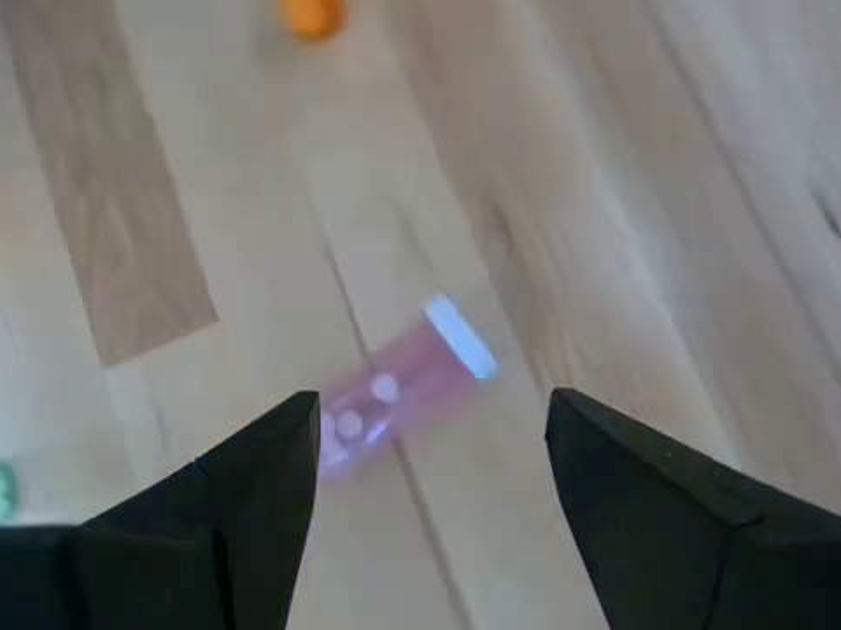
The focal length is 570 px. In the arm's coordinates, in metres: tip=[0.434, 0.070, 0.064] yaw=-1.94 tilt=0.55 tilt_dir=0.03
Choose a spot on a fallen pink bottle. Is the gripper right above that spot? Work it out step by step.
Fallen pink bottle: at (395, 389)
Going straight down, the gripper lands at: (469, 408)
Gap right in the image ≈ -0.022 m
Gap up in the image ≈ 0.005 m
Image right, in the arm's axes = (cos(yaw), sin(yaw)) = (cos(-1.94), sin(-1.94)) = (-0.361, -0.933)
Image up, in the arm's axes = (-sin(yaw), cos(yaw)) = (0.933, -0.361)
Move = gap right × image right + gap up × image up = -0.022 × (-0.361, -0.933) + 0.005 × (0.933, -0.361) = (0.013, 0.019) m
Goal = tip + move = (0.434, 0.070) + (0.013, 0.019) = (0.447, 0.089) m
Length of the move = √(0.013² + 0.019²) = 0.023 m
Lined up (within 0.02 m)? 0.023 ≥ 0.02, so no
